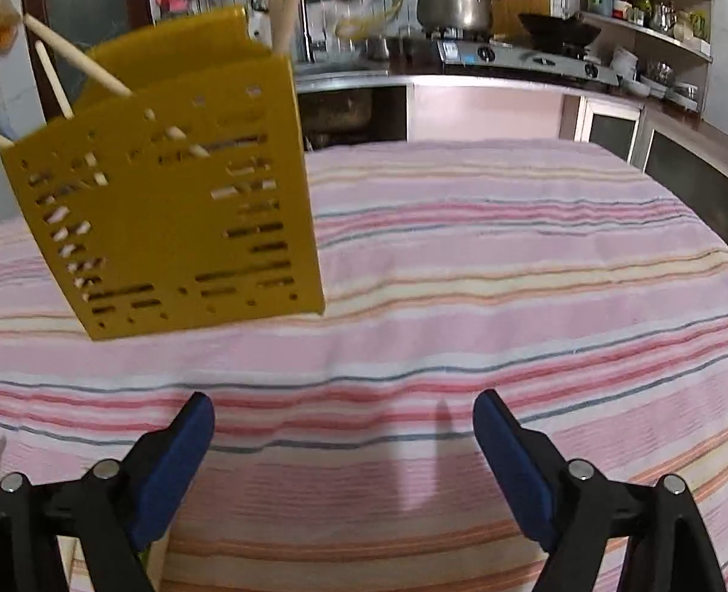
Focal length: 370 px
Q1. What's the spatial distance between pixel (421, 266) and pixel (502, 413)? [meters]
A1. I'd say 0.127 meters.

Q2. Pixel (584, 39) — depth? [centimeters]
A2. Roughly 89.0 centimeters.

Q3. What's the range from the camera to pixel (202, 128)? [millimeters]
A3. Depth: 130 millimeters.

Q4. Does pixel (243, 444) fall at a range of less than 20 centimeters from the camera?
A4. Yep

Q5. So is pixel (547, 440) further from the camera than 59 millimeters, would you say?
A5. Yep

